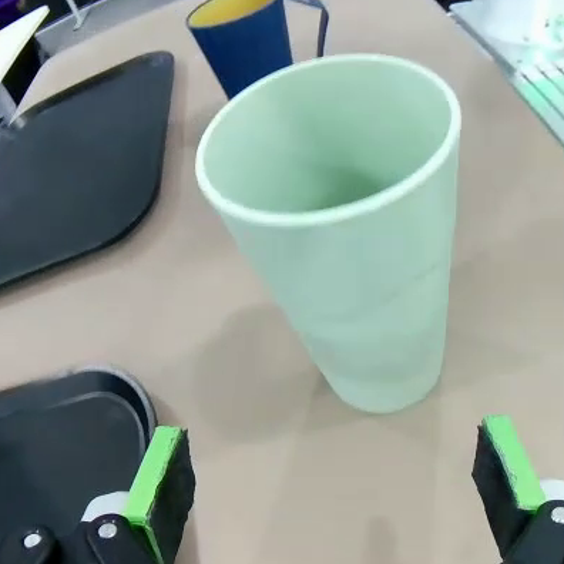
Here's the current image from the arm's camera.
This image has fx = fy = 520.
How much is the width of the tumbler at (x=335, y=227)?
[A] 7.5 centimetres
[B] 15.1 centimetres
A

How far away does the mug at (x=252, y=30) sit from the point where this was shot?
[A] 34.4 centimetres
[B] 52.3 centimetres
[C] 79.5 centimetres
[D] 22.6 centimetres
A

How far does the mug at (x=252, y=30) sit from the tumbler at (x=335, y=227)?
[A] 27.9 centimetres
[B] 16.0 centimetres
A

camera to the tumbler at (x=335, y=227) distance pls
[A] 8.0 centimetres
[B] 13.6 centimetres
B

